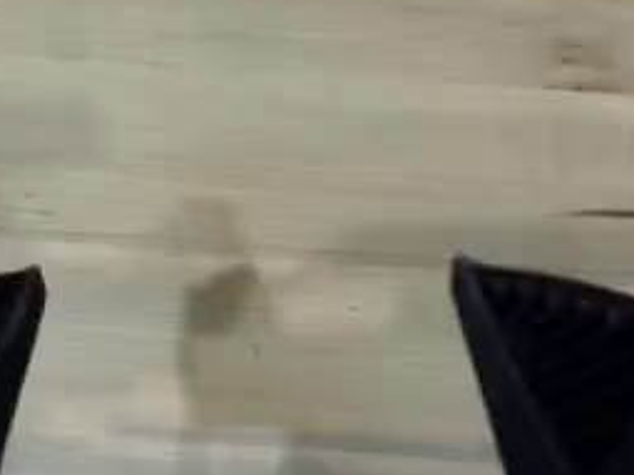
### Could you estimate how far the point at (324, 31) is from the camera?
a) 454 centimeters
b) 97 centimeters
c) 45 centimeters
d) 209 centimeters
c)

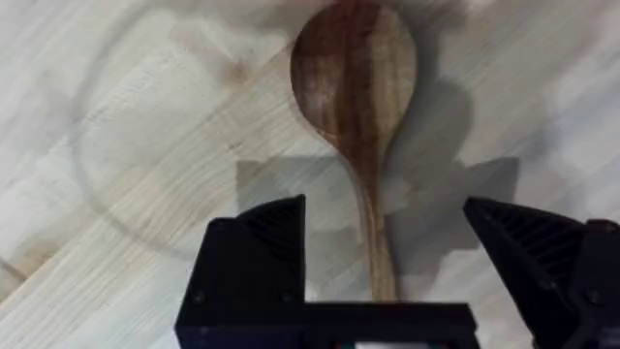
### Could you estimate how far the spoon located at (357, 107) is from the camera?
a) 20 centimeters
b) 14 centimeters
a)

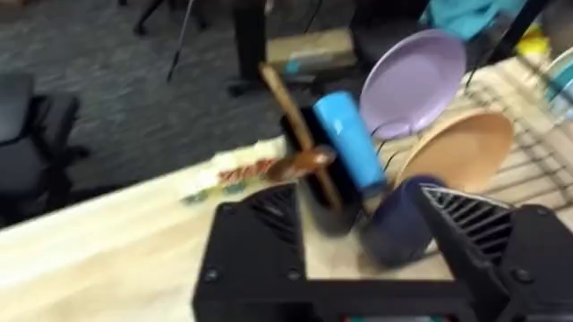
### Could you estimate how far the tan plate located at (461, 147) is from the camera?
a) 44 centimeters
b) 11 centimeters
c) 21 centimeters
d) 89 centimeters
a)

